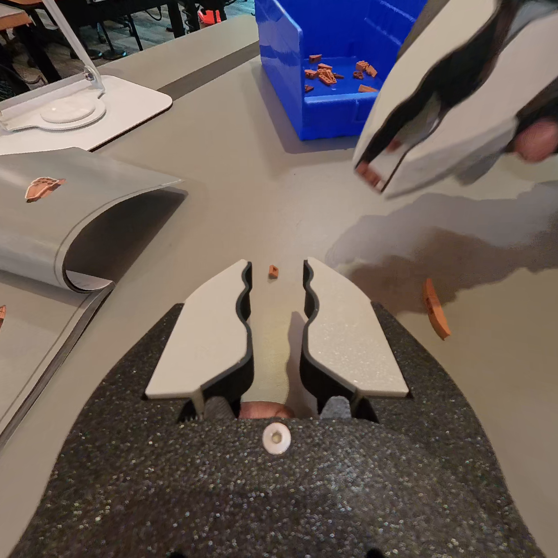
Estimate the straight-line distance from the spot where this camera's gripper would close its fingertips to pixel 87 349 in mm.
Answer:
145

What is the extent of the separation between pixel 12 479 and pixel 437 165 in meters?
0.275

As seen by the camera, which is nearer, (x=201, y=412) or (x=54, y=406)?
(x=201, y=412)

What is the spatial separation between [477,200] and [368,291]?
0.588 feet

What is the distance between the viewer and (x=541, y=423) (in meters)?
0.146

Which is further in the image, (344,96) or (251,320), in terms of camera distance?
(344,96)

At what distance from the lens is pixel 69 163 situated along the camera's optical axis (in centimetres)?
20.8

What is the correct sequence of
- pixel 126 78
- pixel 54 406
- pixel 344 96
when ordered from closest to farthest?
1. pixel 54 406
2. pixel 344 96
3. pixel 126 78

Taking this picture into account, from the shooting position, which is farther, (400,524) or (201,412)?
(201,412)

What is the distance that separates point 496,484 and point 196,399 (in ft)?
0.221

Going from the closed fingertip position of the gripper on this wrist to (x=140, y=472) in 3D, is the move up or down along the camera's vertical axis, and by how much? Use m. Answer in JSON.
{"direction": "down", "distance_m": 0.046}

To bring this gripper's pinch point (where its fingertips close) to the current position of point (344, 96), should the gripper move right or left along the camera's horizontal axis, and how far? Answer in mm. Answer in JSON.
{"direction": "right", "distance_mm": 73}

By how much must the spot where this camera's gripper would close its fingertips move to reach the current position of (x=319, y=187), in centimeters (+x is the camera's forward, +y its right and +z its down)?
(11.4, 4.5, -9.2)

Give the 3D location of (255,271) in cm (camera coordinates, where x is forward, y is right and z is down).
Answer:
(19.9, -2.0, -0.7)

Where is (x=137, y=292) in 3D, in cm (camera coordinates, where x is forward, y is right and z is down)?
(18.5, -11.2, 1.1)

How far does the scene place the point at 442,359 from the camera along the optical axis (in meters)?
0.165

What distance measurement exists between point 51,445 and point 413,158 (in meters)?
0.252

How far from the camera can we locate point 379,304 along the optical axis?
0.303ft

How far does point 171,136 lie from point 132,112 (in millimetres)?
76

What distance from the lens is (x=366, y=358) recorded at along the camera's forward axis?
0.234 feet

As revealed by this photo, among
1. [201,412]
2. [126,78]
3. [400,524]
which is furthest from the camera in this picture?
[126,78]

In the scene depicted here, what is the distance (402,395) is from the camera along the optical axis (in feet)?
0.203

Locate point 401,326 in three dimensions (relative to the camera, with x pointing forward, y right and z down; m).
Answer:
(0.082, 0.043, 0.017)

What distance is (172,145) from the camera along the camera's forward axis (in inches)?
11.42

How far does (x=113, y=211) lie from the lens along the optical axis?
22.9cm

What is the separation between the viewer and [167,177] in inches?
9.05

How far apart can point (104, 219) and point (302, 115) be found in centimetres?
23.2
